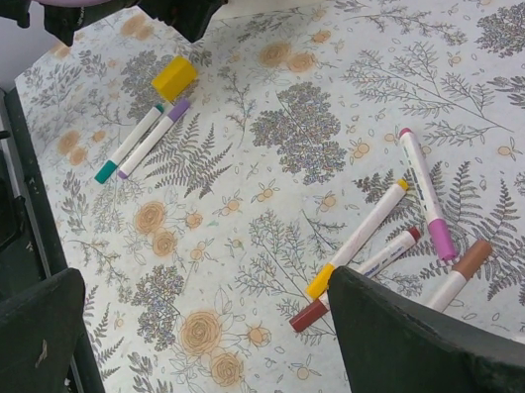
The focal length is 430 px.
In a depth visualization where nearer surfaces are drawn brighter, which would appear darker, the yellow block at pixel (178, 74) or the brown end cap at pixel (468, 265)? the yellow block
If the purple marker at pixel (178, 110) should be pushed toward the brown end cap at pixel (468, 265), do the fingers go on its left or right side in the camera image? left
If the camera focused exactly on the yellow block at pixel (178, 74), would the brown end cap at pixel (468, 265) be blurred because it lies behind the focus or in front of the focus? in front of the focus
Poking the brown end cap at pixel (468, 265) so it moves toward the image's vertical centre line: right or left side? right
